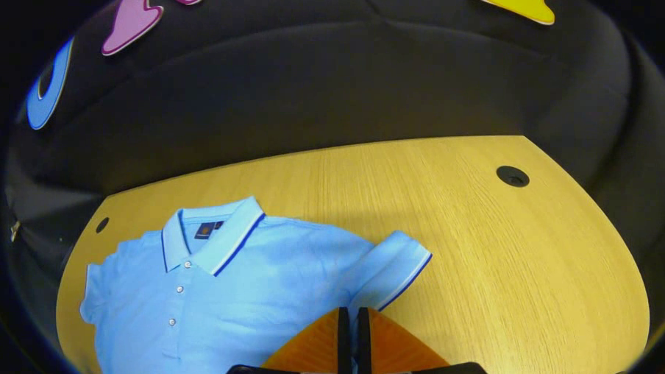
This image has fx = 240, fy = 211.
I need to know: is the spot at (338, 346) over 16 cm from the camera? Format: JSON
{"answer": false}
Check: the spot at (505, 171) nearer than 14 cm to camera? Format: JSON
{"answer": false}
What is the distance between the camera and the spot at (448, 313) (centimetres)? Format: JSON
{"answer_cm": 15.0}
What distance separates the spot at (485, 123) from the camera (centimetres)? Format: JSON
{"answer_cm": 35.9}
